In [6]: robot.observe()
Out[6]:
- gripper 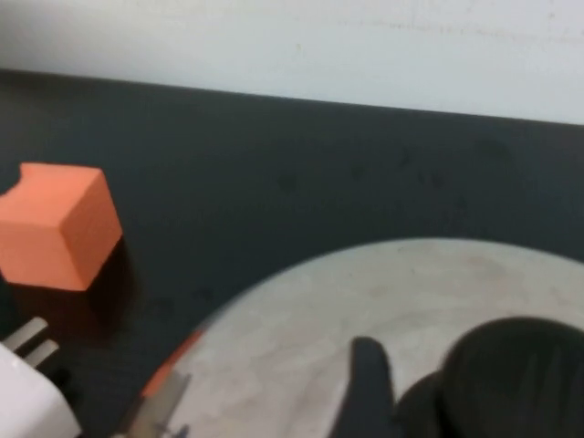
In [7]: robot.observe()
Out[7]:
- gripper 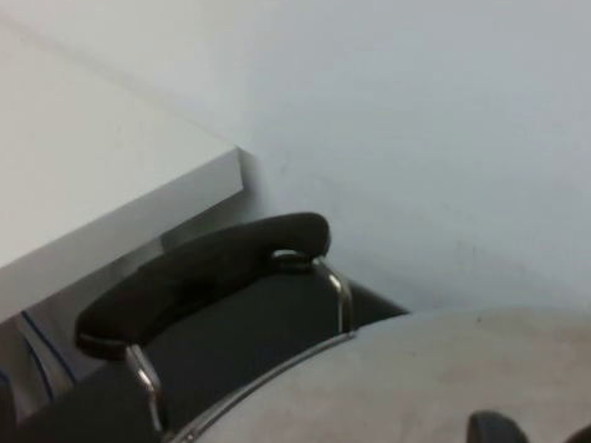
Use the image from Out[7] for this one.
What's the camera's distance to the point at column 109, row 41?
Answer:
about 66.3 cm
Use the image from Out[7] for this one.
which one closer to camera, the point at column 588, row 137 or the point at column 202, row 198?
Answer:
the point at column 588, row 137
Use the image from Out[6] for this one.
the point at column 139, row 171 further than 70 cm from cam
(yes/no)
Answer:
no
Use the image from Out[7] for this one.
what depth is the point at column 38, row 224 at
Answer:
about 53.1 cm
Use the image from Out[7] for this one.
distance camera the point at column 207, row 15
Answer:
about 52.9 cm
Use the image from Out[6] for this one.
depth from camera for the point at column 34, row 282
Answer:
about 21.6 cm
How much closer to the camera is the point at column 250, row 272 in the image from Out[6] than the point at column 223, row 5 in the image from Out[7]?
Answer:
28.7 cm
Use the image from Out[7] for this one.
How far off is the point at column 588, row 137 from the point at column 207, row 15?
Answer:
about 29.2 cm
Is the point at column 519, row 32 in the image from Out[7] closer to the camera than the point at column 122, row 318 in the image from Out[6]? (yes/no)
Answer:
no
